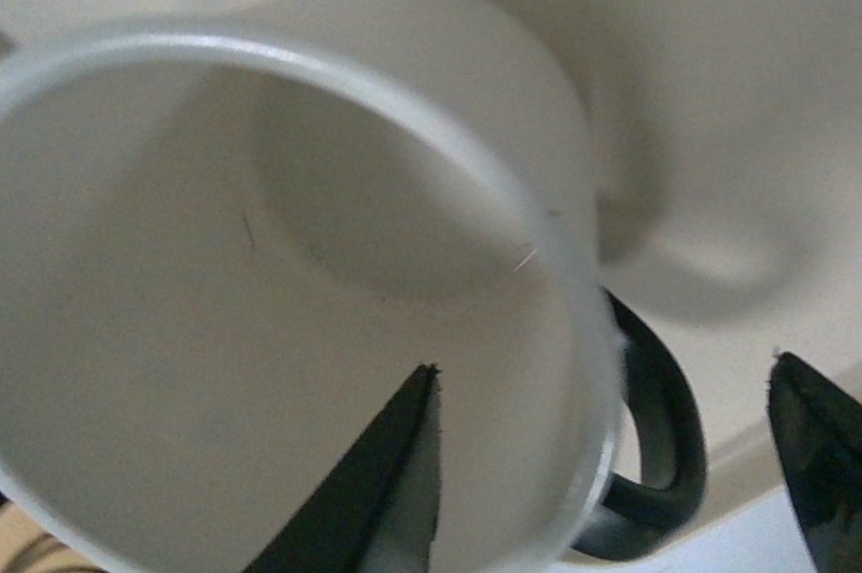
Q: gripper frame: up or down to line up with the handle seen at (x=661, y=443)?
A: Down.
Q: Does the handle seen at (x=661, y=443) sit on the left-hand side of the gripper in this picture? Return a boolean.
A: false
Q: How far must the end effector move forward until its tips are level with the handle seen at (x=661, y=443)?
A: Roughly 1.2 centimetres.
